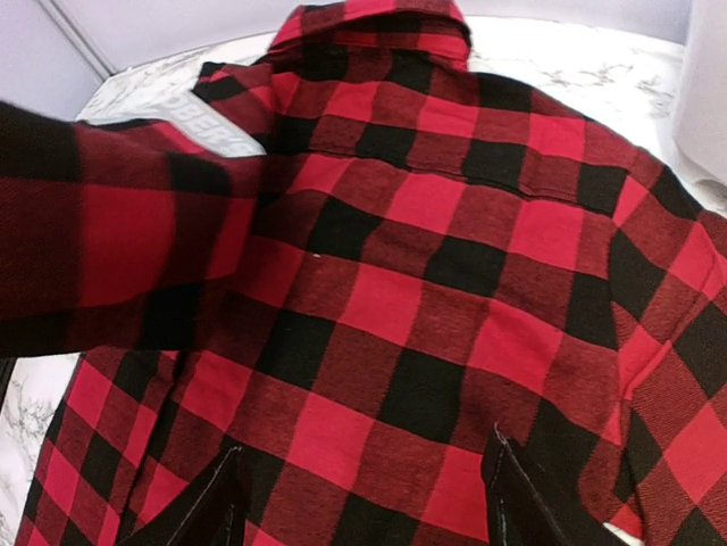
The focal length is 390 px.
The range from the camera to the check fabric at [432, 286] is 21 centimetres.
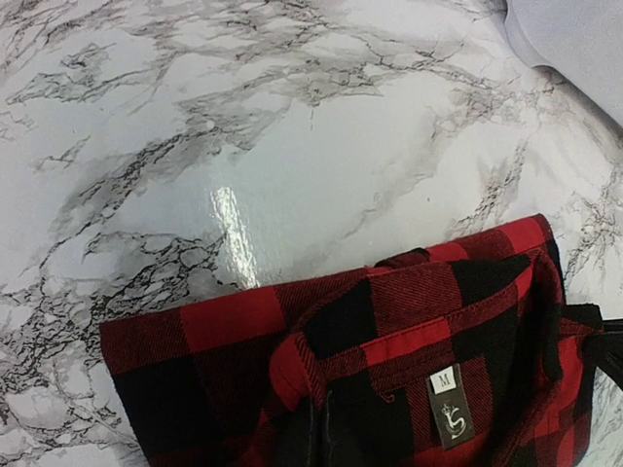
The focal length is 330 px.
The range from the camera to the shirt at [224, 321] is 12 centimetres.
